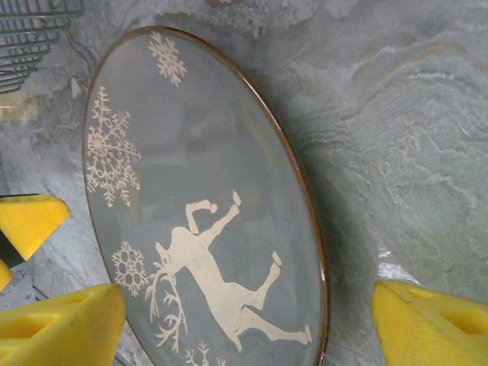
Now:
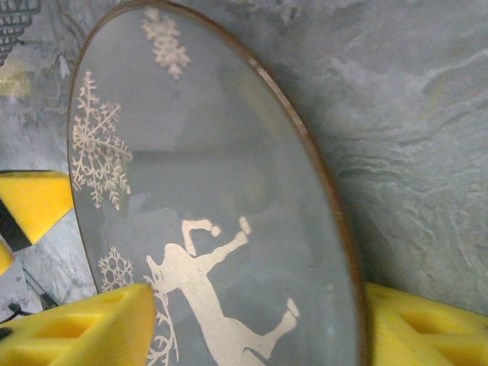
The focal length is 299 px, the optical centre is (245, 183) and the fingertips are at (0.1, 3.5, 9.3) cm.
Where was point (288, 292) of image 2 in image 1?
[272, 246]
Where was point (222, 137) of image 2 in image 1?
[214, 129]
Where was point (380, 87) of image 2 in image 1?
[324, 79]
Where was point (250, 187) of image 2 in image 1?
[238, 167]
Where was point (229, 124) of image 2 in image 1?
[219, 117]
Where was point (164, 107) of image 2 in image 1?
[167, 110]
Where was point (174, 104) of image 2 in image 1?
[175, 106]
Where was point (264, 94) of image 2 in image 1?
[243, 91]
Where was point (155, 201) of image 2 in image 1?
[161, 192]
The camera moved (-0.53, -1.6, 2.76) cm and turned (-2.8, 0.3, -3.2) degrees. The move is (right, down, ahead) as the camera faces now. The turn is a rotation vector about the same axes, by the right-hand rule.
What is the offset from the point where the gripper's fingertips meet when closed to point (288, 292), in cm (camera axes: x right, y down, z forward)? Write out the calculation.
Same point in image 1: (272, 246)
Lens distortion: small
Without the rotation = (272, 246) rotated by (2.8, -0.3, 3.2) degrees = (267, 232)
Parallax in y = 232 − 292 = -60 px
Pixels from centre = 232 − 183 = 49 px
Depth = (focal length × move down − pixels from centre × move ahead) ÷ parallax = (299 × (-1.6) − 49 × 2.76) ÷ (-60) = (-478.4 − 135.24) ÷ (-60) = -613.64 ÷ (-60) = 10.2 cm
Right of the camera = (x − centre x) × depth ÷ focal length = (288 − 245) × 10.2 ÷ 299 = 1.5 cm
Down from the camera = (y − centre y) × depth ÷ focal length = (292 − 183) × 10.2 ÷ 299 = 3.7 cm
Offset = (right, down, depth) − fingertips = (1.5, 3.7, 10.2) − (0.1, 3.5, 9.3) = (1.4, 0.2, 0.9) cm
Between the fingers? maybe
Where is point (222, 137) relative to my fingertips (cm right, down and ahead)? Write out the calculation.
Same point in image 1: (214, 129)
Lens distortion: small
Without the rotation = (214, 129) rotated by (2.8, -0.3, 3.2) degrees = (216, 112)
Parallax in y = 112 − 137 = -25 px
Pixels from centre = 112 − 183 = -71 px
Depth = (focal length × move down − pixels from centre × move ahead) ÷ parallax = (299 × (-1.6) − (-71) × 2.76) ÷ (-25) = (-478.4 − (-195.96)) ÷ (-25) = -282.44 ÷ (-25) = 11.3 cm
Right of the camera = (x − centre x) × depth ÷ focal length = (222 − 245) × 11.3 ÷ 299 = -0.9 cm
Down from the camera = (y − centre y) × depth ÷ focal length = (137 − 183) × 11.3 ÷ 299 = -1.7 cm
Offset = (right, down, depth) − fingertips = (-0.9, -1.7, 11.3) − (0.1, 3.5, 9.3) = (-1.0, -5.2, 2.0) cm
Between the fingers? no
